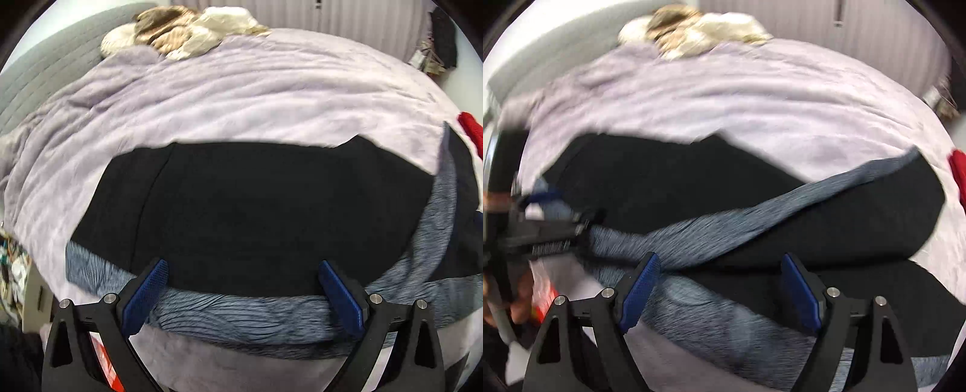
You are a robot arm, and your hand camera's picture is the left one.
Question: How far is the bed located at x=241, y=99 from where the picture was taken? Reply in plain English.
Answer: It's roughly 24.5 centimetres from the lens.

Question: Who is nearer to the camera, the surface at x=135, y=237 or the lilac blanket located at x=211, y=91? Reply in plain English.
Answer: It looks like the surface at x=135, y=237 is nearer.

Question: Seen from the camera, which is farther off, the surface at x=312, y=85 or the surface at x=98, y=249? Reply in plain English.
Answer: My answer is the surface at x=312, y=85.

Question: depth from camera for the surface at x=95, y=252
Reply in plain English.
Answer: Estimated at 12.0 centimetres.

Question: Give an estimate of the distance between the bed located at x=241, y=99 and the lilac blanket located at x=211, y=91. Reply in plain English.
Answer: About 5.7 centimetres, straight-line.

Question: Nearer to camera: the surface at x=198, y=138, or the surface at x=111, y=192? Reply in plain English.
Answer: That's the surface at x=111, y=192.

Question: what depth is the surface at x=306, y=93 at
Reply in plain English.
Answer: I'd estimate 25.4 centimetres.

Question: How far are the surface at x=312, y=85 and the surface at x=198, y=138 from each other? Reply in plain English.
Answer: Estimated: 22.1 centimetres.

